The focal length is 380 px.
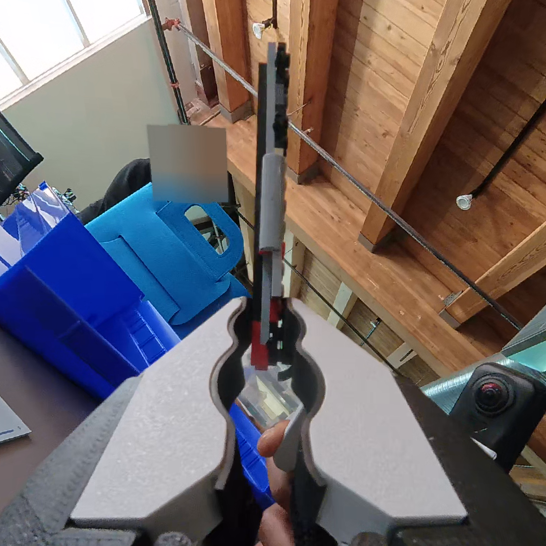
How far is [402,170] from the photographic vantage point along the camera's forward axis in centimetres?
328.0

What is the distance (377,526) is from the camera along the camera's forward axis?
0.057 m

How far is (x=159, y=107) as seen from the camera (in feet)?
16.550

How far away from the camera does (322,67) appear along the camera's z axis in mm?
3710

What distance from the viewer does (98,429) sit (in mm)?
75

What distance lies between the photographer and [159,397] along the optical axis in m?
0.084

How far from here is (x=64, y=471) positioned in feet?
0.214

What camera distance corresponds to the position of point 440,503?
0.059 metres

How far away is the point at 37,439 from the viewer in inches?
8.42

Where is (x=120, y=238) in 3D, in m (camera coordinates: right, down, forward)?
(-0.292, -0.052, 0.749)
